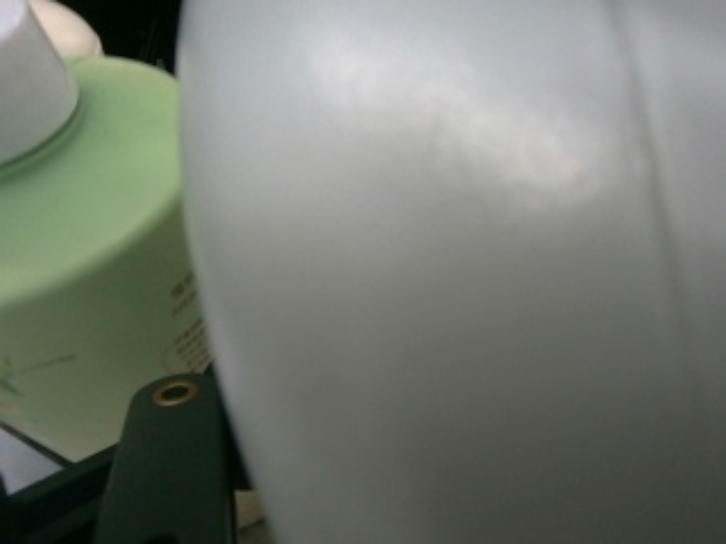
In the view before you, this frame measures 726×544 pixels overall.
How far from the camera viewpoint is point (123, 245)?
0.316ft

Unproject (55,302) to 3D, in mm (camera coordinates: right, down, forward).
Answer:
(-55, 6, 92)

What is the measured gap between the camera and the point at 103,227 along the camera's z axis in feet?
0.32

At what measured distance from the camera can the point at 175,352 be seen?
9.5 centimetres

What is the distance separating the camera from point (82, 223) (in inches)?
3.81

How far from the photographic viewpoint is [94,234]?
0.314ft

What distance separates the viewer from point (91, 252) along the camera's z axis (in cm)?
9.4

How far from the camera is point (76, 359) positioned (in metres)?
0.10

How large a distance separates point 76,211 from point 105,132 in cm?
2.1

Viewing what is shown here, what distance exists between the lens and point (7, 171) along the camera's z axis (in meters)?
0.10

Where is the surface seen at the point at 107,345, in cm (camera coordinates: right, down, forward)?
(-5.2, 1.5, 10.5)

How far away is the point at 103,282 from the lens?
0.314 ft

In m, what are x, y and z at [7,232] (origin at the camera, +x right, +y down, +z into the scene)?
(-0.064, -0.007, 0.094)
